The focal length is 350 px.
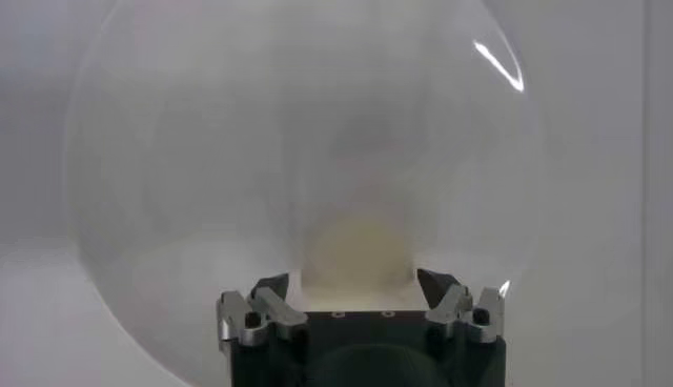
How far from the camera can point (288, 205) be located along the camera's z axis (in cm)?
23.9

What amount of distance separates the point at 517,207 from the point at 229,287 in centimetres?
23.5

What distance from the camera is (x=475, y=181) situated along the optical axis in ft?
0.905

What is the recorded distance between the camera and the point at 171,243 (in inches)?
8.66

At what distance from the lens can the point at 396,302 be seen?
260 millimetres

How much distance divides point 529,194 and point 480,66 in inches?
4.45

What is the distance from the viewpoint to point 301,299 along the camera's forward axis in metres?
0.243

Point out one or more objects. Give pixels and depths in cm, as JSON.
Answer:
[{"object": "bun", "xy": [357, 246], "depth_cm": 25.3}]

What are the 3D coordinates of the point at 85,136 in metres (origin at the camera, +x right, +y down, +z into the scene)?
(-0.149, -0.036, 0.202)

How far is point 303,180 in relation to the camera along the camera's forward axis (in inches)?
9.49

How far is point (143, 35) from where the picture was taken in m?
0.202

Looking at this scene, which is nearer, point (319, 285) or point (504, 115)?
point (319, 285)

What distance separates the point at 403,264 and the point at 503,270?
9.4 cm

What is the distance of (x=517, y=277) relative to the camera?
29.9cm

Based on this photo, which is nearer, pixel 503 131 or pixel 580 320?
pixel 503 131

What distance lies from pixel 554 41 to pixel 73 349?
17.01 inches

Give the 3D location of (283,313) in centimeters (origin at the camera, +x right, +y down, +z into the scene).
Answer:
(-2.6, 5.3, 16.0)

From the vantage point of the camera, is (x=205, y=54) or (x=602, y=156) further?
(x=602, y=156)
